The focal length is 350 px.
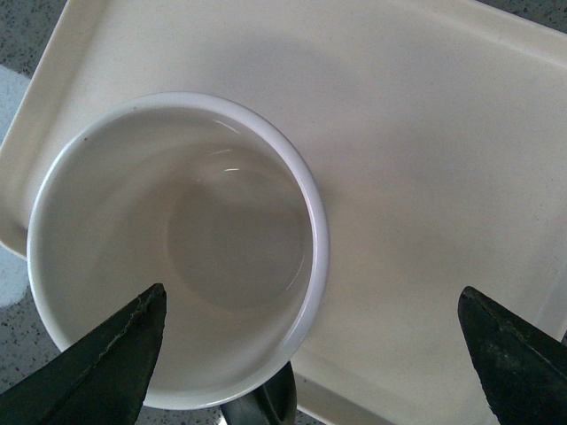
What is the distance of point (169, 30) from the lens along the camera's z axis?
19.4 centimetres

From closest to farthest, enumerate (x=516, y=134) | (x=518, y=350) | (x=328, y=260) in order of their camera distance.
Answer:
1. (x=518, y=350)
2. (x=328, y=260)
3. (x=516, y=134)

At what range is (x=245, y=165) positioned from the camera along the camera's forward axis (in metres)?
0.185

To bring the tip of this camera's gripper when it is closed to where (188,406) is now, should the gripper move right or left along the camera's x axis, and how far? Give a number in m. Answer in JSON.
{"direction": "left", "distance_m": 0.035}

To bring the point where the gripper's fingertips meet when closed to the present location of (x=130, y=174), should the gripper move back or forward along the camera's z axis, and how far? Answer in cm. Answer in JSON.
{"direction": "forward", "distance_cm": 2.7}

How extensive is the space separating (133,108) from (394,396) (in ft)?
0.562

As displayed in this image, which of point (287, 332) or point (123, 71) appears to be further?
point (123, 71)

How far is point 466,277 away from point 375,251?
0.153 ft

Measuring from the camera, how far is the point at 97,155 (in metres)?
0.108

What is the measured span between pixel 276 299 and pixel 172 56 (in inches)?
5.66

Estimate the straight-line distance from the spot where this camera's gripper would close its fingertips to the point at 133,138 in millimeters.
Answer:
74

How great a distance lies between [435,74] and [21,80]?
0.231 metres

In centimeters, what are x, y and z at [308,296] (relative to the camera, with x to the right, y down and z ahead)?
(0.7, 2.2, 9.7)

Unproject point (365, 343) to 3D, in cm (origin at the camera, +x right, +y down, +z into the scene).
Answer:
(4.1, 6.4, 17.6)

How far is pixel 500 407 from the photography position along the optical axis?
8.3 cm

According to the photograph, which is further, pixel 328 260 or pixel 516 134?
pixel 516 134

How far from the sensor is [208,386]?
101mm

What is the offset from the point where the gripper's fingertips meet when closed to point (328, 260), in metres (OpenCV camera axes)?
(0.004, -0.010, -0.002)

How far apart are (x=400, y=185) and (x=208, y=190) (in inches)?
3.89

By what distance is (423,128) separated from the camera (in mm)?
180

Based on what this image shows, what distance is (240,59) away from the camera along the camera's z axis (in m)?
0.190

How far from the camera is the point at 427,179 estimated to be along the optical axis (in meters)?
0.178

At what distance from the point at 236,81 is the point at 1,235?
15.2 centimetres

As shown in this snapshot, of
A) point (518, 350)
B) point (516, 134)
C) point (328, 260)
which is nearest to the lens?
point (518, 350)

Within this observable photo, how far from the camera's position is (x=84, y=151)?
0.340 feet

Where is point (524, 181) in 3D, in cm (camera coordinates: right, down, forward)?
(12.0, -1.8, 17.4)

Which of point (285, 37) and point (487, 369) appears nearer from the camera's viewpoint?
point (487, 369)
